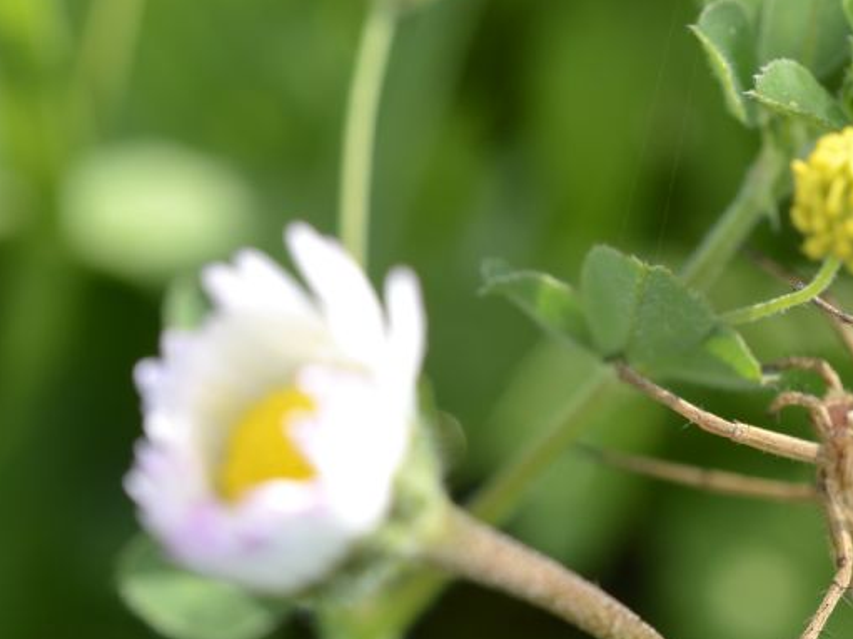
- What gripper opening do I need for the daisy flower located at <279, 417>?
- 1.8 centimetres
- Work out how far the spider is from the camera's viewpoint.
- 13.7 centimetres
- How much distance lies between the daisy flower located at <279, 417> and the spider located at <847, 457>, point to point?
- 3.4 centimetres
